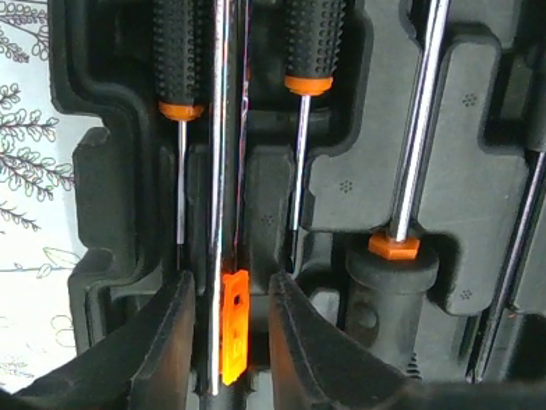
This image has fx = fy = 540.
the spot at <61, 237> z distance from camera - 0.161 m
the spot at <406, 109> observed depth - 0.134 m
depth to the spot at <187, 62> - 0.120 m
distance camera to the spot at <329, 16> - 0.121 m
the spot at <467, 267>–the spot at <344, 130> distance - 0.055 m
